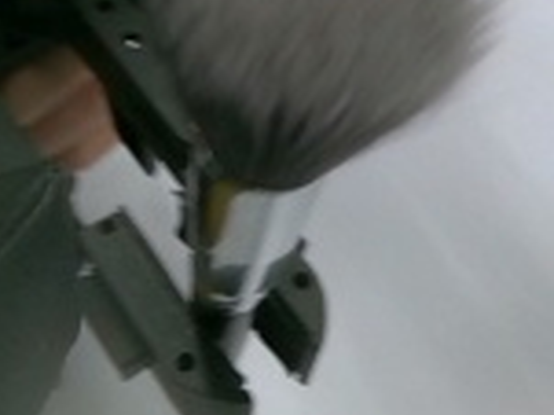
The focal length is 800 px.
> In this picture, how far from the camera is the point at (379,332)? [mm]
Its depth is about 251 millimetres.
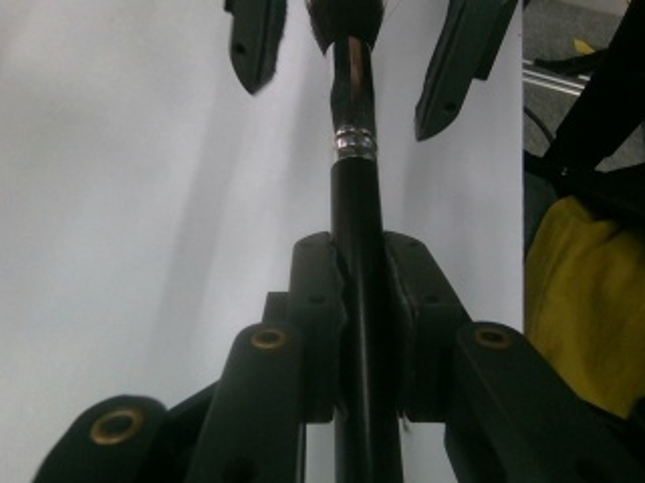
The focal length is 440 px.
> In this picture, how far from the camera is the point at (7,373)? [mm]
Its depth is about 141 millimetres.
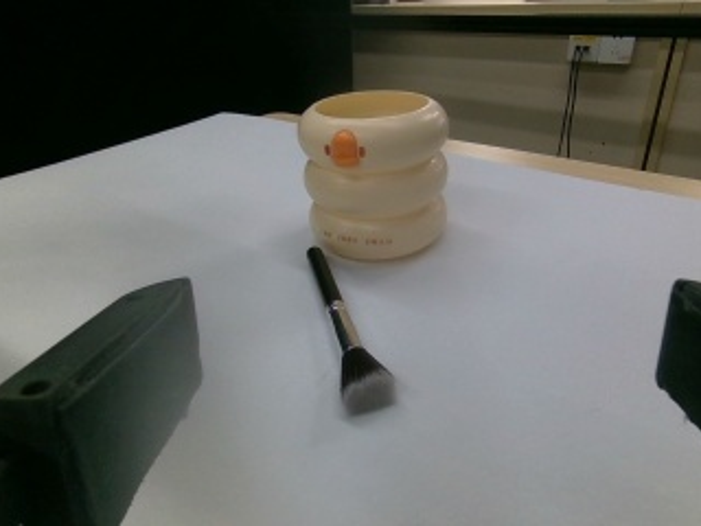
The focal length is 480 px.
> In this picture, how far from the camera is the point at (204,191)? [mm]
Its depth is about 476 millimetres.
